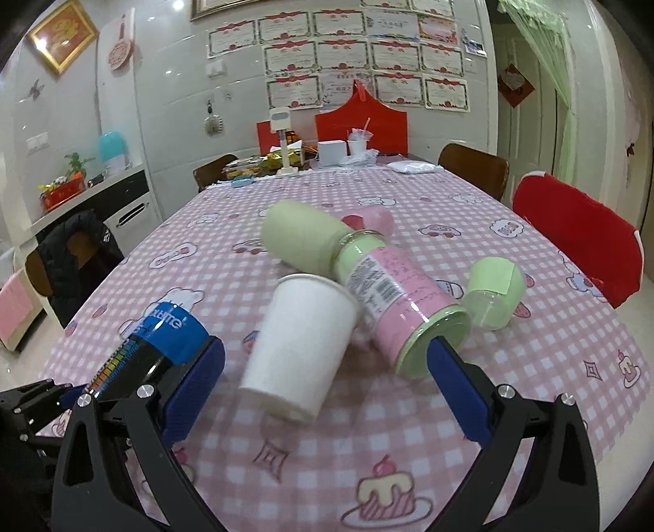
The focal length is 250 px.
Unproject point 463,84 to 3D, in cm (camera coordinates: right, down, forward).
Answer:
(76.6, -101.8, 99.7)

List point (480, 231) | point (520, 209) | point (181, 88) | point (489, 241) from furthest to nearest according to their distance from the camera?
point (181, 88), point (520, 209), point (480, 231), point (489, 241)

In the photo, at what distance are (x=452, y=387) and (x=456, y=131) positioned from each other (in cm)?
151.1

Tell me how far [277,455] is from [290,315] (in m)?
0.10

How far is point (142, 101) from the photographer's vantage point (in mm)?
973

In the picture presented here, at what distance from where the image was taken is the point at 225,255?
369mm

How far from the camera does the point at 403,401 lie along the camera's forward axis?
163 millimetres

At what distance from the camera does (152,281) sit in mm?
327

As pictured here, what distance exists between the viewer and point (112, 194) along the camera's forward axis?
3.079 ft

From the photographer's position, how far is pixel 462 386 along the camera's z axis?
77mm

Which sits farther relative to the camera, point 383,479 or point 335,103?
point 335,103

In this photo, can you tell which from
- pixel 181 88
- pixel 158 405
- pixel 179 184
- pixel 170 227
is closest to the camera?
pixel 158 405

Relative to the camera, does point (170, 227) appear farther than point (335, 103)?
No

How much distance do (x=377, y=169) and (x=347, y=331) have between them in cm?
72.1

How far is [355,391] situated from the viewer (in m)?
0.17

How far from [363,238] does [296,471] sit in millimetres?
204

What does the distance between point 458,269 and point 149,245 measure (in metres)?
0.56

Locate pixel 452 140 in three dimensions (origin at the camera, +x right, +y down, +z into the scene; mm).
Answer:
(712, -713, 1190)

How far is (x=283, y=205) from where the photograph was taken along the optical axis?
29.9 cm

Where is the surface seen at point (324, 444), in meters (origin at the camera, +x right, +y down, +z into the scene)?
(-0.002, 0.119, 0.141)

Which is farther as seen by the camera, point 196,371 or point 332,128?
point 332,128

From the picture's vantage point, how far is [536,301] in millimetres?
223

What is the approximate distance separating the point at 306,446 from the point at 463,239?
351 mm
